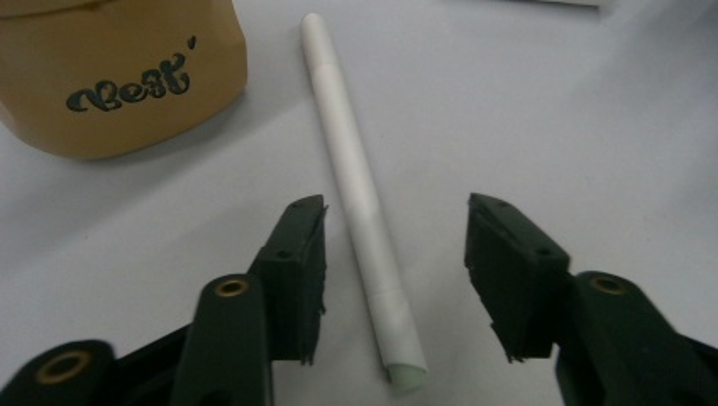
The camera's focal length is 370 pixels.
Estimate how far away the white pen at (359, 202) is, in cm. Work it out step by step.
Actual size ≈ 1.3 cm
Edges: (344, 207), (378, 197)
Apparent size = √((378 − 344)² + (207 − 197)²) = 35 px
Distance from the camera = focal length × actual size / apparent size = 370 × 1.3 / 35 = 13.7 cm
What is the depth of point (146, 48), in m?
0.097
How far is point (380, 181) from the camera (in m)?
0.140
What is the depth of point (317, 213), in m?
0.090
